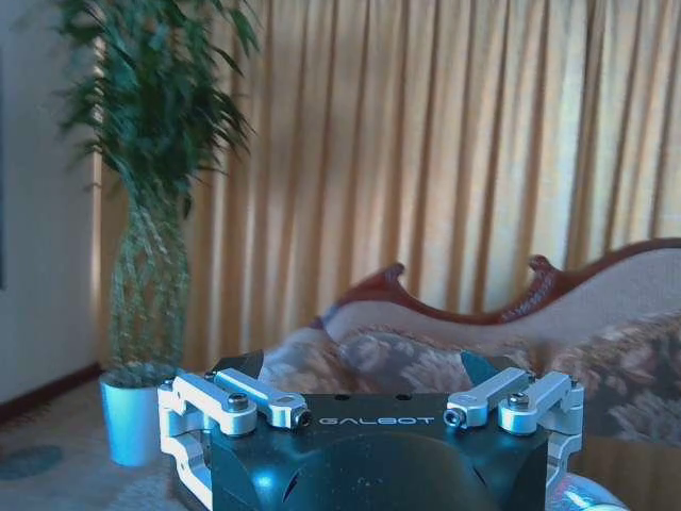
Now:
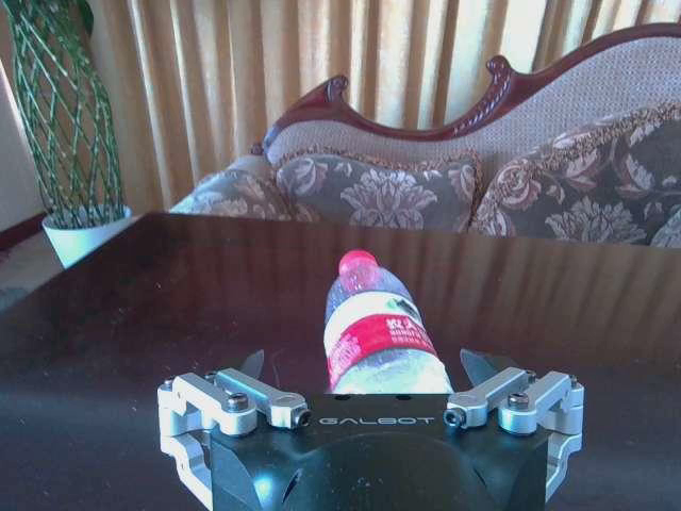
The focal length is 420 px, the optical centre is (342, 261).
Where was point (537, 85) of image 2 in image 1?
[578, 282]
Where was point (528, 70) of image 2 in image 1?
[563, 269]
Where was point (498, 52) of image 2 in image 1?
[532, 252]
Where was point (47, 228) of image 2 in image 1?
[105, 385]
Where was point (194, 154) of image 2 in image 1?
[246, 321]
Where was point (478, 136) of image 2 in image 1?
[526, 324]
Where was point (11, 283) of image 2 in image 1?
[46, 440]
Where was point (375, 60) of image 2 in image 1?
[420, 250]
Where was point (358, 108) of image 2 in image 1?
[408, 291]
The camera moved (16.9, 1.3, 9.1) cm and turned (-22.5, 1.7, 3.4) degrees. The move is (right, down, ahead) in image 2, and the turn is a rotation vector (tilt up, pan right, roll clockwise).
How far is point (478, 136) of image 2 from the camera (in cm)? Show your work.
Match in image 1: (526, 324)
Lens distortion: small
Corrected for the turn = (526, 324) rotated by (22.5, -1.7, -3.4) degrees = (514, 146)
Shift in x = 514 − 478 = 36 px
Pixels from centre = 514 − 342 = 172 px
Depth = (focal length × move right − pixels from centre × move ahead) ÷ shift = (420 × 16.9 − 172 × 9.1) ÷ 36 = (7098 − 1565.2) ÷ 36 = 5532.8 ÷ 36 = 153.7 cm
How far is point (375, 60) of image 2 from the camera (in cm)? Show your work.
Match in image 1: (420, 250)
Lens distortion: small
Corrected for the turn = (420, 250) rotated by (22.5, -1.7, -3.4) degrees = (408, 70)
Shift in x = 408 − 375 = 33 px
Pixels from centre = 408 − 342 = 66 px
Depth = (focal length × move right − pixels from centre × move ahead) ÷ shift = (420 × 16.9 − 66 × 9.1) ÷ 33 = (7098 − 600.6) ÷ 33 = 6497.4 ÷ 33 = 196.9 cm
